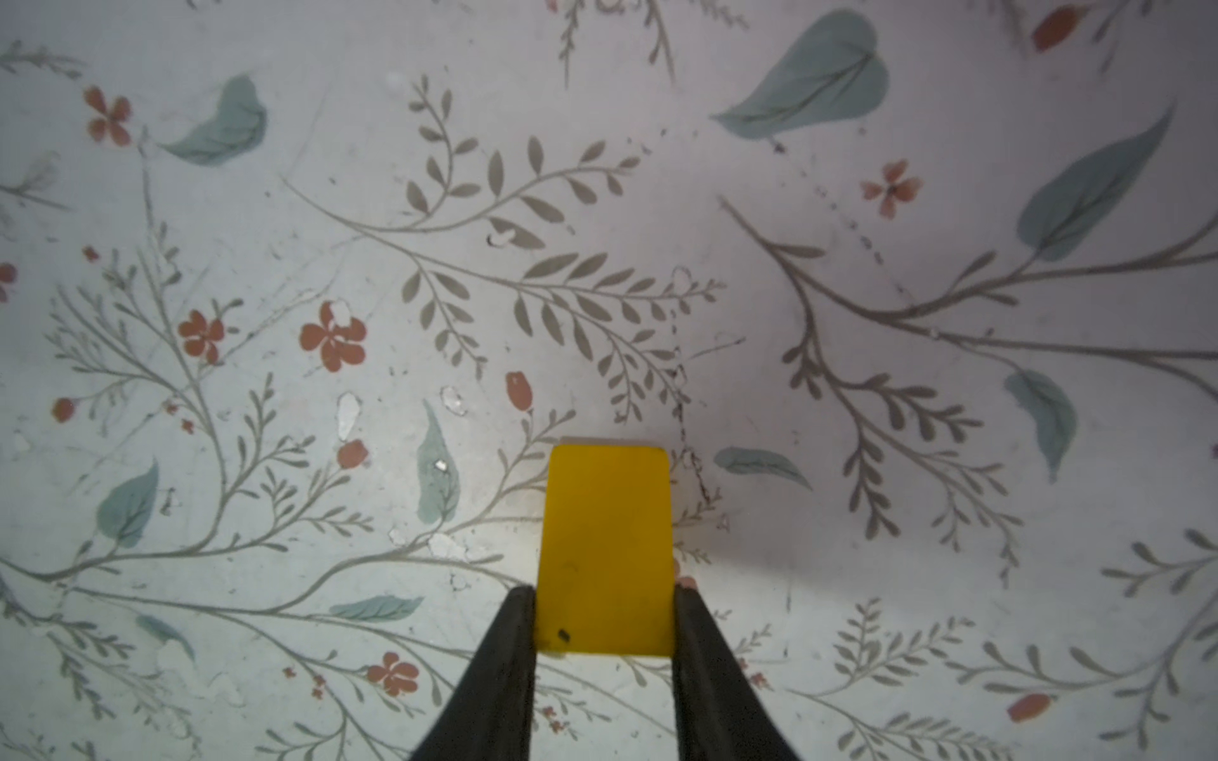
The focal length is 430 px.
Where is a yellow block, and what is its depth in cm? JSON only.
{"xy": [606, 529], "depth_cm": 9.7}
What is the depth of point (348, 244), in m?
0.102
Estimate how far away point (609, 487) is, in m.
0.102
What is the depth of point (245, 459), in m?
0.117
